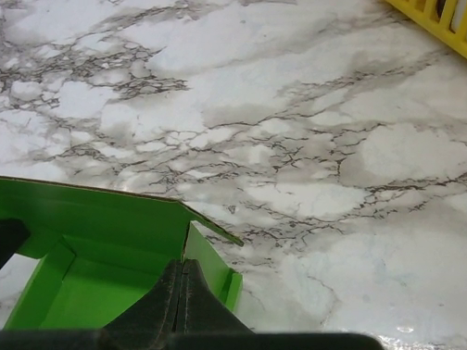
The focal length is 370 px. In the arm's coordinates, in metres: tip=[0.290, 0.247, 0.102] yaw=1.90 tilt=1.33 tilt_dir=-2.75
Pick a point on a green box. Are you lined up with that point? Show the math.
Green box: pixel (104, 243)
Where the gripper would land if lowered straight down: (223, 313)
Offset right in the picture ≈ -0.064 m
Offset up in the picture ≈ 0.037 m
Picture right, in the arm's axes = (cos(yaw), sin(yaw)) = (cos(1.90), sin(1.90)) = (-0.323, 0.946)
Picture up, in the arm's axes = (-sin(yaw), cos(yaw)) = (-0.946, -0.323)
Move = offset right × picture right + offset up × picture up = -0.064 × (-0.323, 0.946) + 0.037 × (-0.946, -0.323) = (-0.014, -0.072) m
Goal = tip + move = (0.290, 0.247) + (-0.014, -0.072) = (0.276, 0.175) m
Distance to move = √((-0.014)² + (-0.072)²) = 0.073 m
Lined up (within 0.02 m)? 0.073 ≥ 0.02, so no
